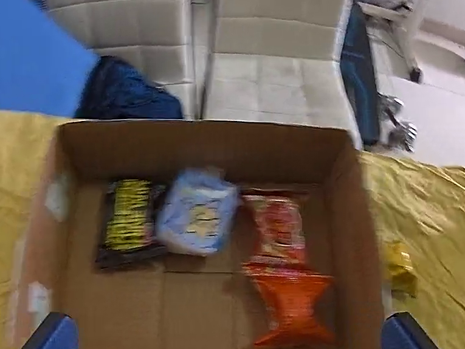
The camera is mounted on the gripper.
1. If the light blue pack at (198,211) stays put and the red pack at (277,228) is nudged so they separate, which way is the red pack at (277,228) nudged, left or right, as the camera sees it?
a. left
b. right
b
2. Someone sharing the camera's viewpoint is told to glance toward the open cardboard box at (368,254). With 12 o'clock straight ahead, should they glance nearer 3 o'clock or 9 o'clock?
a. 9 o'clock
b. 3 o'clock
b
3. Suppose the picture is mirrored left-to-right. Is the yellow pack at (400,264) then to the left or right of the red pack at (277,228)?
a. left
b. right
a
4. Would a hand coming straight in from the left edge of the frame pass the black wipes pack at (127,221)'s horizontal position before reaching the yellow pack at (400,264)'s?
a. yes
b. no
a
5. If the black wipes pack at (127,221) and the orange pack at (292,303) are sorted by x with reverse=True, which ends up last, the black wipes pack at (127,221) or the orange pack at (292,303)?
a. the black wipes pack
b. the orange pack
a
